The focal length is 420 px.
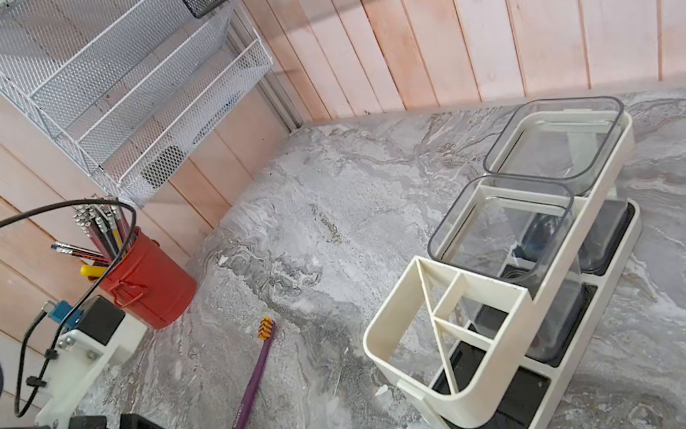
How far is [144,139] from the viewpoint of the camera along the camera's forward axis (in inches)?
26.41

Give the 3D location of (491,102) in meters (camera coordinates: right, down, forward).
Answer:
(0.199, -0.139, 0.577)

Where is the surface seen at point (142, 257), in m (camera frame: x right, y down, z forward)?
(-0.288, 0.060, 0.608)

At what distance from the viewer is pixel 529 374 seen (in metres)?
0.298

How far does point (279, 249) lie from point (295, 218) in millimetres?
57

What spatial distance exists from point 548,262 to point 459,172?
27.8 centimetres

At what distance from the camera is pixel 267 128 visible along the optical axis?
0.868 m

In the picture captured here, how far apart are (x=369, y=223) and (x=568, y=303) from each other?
11.02 inches

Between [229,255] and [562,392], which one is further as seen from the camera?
[229,255]

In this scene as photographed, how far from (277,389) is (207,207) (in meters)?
0.435

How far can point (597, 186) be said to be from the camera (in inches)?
10.66

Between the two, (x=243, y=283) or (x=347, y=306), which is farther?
(x=243, y=283)

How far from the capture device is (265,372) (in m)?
0.469

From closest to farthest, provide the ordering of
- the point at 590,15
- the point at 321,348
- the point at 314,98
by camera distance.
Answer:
the point at 321,348, the point at 590,15, the point at 314,98

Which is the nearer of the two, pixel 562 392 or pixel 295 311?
pixel 562 392

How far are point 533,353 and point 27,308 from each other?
70.8 centimetres

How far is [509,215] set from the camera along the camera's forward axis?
0.959ft

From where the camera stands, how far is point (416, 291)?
28.9cm

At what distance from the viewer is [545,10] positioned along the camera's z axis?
1.649ft

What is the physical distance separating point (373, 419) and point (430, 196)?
259mm

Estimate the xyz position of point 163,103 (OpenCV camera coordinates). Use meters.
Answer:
(-0.279, -0.158, 0.679)

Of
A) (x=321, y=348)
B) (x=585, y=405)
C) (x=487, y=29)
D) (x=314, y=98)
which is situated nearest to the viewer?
(x=585, y=405)

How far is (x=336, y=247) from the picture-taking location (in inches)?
21.71
